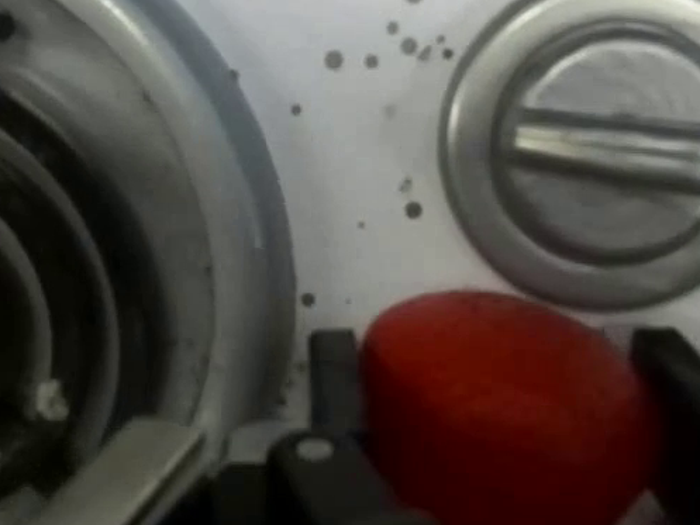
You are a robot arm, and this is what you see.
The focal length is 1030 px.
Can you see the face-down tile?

No

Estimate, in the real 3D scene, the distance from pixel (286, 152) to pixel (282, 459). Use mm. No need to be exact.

71

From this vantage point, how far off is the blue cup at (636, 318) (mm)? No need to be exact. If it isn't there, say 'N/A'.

N/A

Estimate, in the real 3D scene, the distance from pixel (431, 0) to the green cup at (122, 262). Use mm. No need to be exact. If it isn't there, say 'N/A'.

N/A

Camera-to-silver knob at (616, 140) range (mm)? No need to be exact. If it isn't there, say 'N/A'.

165

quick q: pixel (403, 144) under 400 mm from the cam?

Yes

